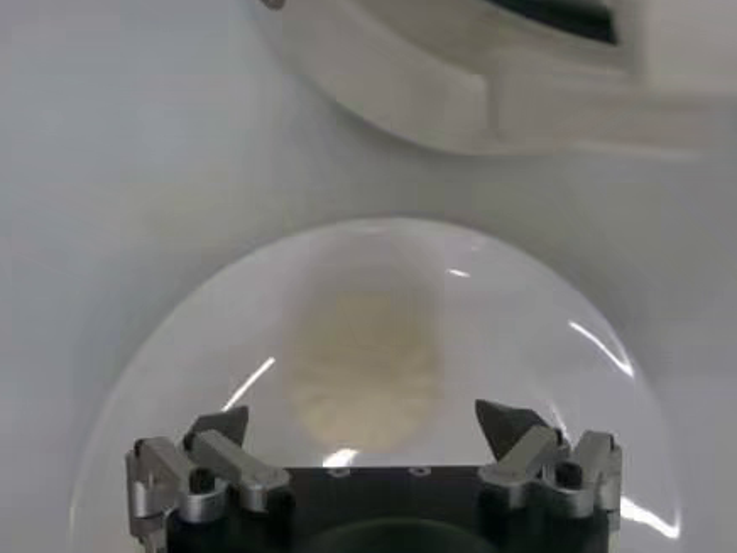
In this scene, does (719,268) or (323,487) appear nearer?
(323,487)

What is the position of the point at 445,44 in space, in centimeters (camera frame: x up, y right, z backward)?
(8.7, 2.9, -21.3)

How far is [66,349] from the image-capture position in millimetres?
273

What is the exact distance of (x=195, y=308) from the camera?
26.8 cm

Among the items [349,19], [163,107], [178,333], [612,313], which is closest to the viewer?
[349,19]

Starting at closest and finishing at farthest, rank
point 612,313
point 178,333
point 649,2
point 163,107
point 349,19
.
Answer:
point 649,2
point 349,19
point 178,333
point 163,107
point 612,313

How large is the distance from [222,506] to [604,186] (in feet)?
0.982

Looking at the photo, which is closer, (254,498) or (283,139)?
(254,498)

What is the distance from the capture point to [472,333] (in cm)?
31.2

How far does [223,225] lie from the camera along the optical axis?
0.298 m

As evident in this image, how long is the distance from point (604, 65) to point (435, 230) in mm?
126

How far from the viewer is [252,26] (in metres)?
0.312

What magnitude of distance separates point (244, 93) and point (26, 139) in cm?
11.6

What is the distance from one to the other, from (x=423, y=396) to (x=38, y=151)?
24.2 centimetres

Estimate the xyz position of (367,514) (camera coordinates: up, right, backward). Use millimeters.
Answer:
(-62, 0, -144)

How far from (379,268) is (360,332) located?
0.036 m

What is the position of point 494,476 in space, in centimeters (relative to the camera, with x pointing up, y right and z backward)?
(-5.6, 3.5, -15.7)

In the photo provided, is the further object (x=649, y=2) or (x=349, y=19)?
(x=349, y=19)

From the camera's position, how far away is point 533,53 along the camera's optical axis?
0.185 meters

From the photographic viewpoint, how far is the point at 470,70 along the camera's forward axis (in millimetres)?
218

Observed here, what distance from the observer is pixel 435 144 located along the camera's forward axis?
30.4 cm

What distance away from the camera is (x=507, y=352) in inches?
12.41

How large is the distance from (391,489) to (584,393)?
0.197m
